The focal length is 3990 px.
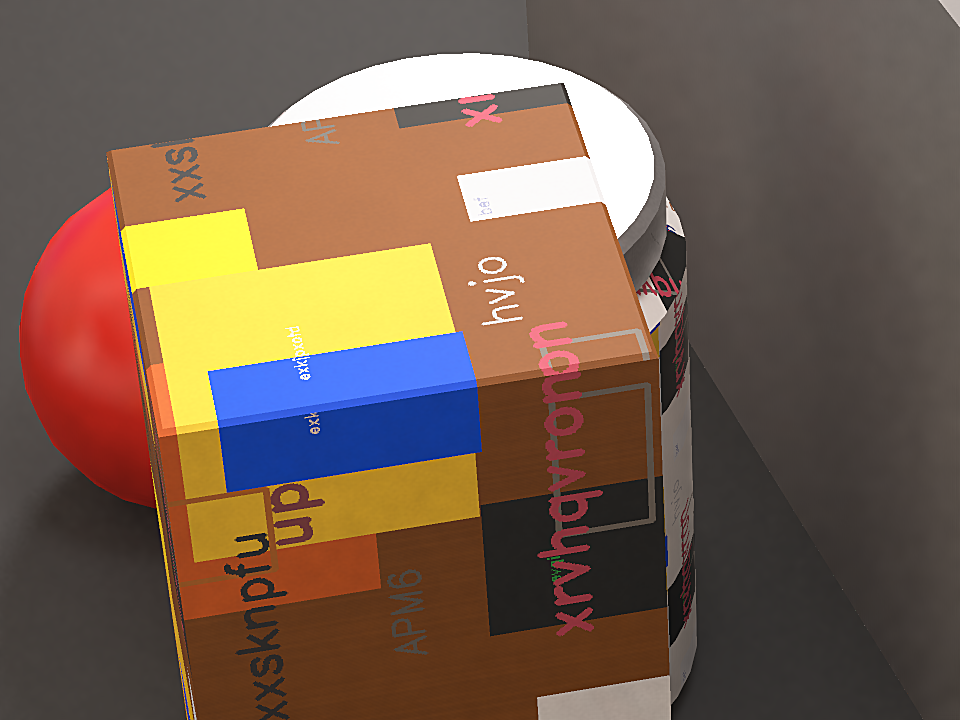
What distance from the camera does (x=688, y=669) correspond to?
2.576 ft

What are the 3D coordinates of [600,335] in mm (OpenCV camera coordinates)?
(18, -4, 588)

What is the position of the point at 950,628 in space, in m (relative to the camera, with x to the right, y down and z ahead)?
(0.089, 0.051, 0.751)

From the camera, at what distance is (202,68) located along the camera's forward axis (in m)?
0.97

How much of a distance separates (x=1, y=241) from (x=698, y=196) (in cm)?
17.4

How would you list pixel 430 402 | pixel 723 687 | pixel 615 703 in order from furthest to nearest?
1. pixel 723 687
2. pixel 615 703
3. pixel 430 402

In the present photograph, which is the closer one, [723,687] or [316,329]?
[316,329]

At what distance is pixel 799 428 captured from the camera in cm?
81.2

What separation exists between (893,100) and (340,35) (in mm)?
288

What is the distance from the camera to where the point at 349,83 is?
74.8cm

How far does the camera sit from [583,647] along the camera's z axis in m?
0.62

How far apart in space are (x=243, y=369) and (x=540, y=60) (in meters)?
0.36

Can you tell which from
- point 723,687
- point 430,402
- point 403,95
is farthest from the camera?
point 723,687

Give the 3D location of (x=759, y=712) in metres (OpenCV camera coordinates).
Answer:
(0.055, 0.069, 0.786)

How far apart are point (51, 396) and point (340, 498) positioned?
0.23 meters

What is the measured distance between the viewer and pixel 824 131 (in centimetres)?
74.9

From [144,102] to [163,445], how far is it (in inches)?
15.24

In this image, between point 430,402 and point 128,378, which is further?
point 128,378

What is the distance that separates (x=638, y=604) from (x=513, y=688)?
2.4cm

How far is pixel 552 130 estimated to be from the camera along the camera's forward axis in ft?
2.06

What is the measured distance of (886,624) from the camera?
2.589 ft

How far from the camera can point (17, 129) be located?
3.120ft
